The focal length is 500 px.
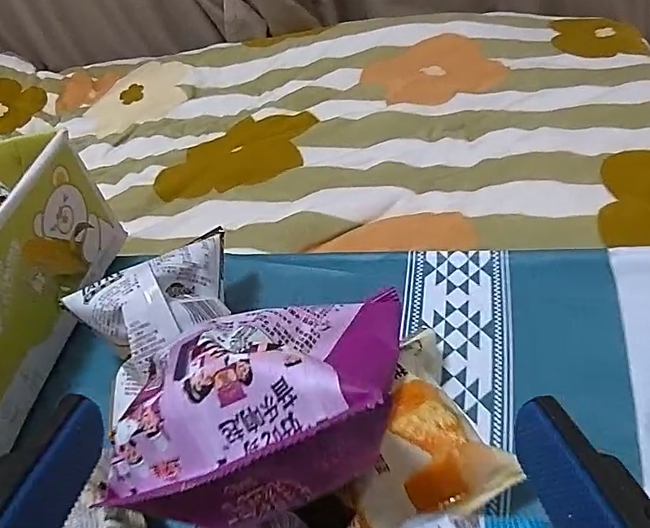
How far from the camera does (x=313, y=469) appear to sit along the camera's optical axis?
0.526ft

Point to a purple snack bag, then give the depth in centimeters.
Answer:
(255,422), 15.4 centimeters

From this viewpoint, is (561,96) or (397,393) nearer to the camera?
(397,393)

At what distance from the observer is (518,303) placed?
30.3 cm

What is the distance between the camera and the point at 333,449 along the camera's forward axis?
153mm

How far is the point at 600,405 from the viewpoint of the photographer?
24.2 cm

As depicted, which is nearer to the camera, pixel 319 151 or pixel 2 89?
pixel 319 151

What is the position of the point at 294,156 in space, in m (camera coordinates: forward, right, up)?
(0.796, -0.049, 0.173)

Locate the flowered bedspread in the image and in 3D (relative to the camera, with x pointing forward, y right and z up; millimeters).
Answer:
(386,129), at (802, 101, 220)

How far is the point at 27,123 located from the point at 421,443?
129.7cm

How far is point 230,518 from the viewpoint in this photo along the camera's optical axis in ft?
0.580

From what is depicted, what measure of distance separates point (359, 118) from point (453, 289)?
578 mm

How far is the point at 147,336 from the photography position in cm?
26.1

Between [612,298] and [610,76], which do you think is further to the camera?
[610,76]

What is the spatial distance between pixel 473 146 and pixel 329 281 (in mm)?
480

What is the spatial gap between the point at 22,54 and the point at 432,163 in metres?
1.463

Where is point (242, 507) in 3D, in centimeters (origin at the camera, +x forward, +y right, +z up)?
(17.3, -3.1, -9.3)

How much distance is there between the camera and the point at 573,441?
88mm

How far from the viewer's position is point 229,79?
107.3 centimetres
